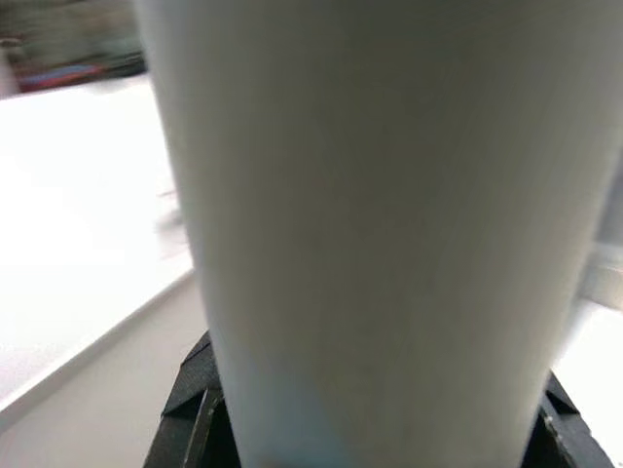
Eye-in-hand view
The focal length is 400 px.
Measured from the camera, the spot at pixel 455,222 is 4.9 cm away.
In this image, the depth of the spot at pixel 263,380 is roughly 6.0 cm.
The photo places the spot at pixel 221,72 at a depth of 4.8 cm.
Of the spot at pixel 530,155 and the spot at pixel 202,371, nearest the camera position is the spot at pixel 530,155.
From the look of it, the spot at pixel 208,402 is 6.7 cm from the camera.
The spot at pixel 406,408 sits 5.8 cm from the camera.
